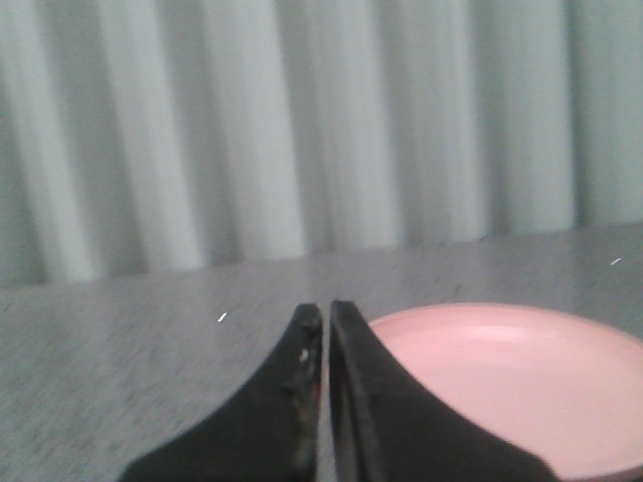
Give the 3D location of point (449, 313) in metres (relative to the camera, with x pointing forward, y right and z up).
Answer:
(0.420, 0.108, -0.078)

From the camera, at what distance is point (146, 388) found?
0.38 m

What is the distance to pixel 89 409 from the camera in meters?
0.36

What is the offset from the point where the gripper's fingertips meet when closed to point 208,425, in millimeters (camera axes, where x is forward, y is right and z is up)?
(-49, -15, 6)

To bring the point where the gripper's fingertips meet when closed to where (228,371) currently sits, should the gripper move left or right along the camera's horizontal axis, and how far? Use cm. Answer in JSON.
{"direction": "left", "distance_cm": 7.4}

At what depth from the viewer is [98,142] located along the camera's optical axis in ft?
2.18

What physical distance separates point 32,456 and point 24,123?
48.0 centimetres

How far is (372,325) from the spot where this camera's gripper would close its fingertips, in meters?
0.29

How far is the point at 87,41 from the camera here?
2.103 ft

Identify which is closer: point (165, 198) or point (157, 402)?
point (157, 402)

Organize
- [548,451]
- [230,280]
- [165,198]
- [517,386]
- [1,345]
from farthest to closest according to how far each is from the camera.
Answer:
[165,198] > [230,280] > [1,345] > [517,386] > [548,451]

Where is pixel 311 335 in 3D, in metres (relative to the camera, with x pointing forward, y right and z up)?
(0.099, -0.002, -0.023)

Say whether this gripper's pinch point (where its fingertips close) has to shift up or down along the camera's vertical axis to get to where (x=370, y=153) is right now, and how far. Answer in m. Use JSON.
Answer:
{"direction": "up", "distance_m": 0.130}

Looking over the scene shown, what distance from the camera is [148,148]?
0.67m

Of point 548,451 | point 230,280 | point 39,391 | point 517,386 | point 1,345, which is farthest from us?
point 230,280

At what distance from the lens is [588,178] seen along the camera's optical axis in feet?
2.37

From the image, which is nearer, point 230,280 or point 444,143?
point 230,280

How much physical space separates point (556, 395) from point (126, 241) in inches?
22.60

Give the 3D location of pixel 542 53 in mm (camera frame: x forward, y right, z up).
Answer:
(674, 296, 226)

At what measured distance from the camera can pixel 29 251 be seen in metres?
0.68

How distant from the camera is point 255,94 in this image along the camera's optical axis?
673mm

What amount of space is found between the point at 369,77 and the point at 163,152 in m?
0.30

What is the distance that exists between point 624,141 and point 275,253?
52.3 centimetres

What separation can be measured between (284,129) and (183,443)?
2.119ft

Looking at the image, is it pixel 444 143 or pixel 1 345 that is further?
pixel 444 143

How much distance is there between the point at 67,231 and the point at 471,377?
0.57 m

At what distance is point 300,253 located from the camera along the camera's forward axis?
728 millimetres
